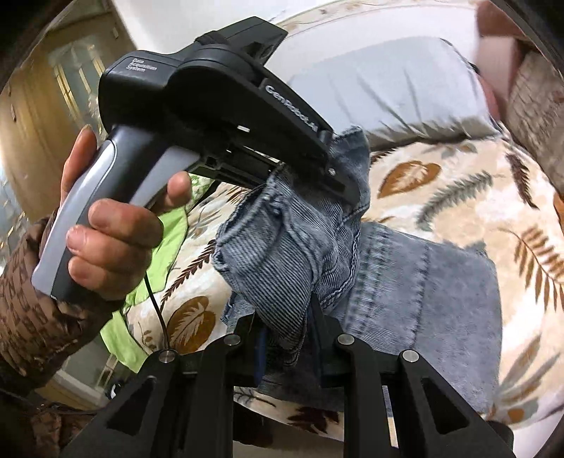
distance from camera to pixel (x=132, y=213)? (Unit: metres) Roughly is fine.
0.09 m
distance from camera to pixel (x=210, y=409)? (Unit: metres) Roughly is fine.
0.05 m
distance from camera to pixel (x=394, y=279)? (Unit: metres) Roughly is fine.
0.18 m
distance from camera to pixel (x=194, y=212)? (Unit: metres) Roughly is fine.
0.70 m
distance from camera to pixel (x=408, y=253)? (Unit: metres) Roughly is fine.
0.19 m
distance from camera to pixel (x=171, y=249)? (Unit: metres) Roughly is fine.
0.54 m
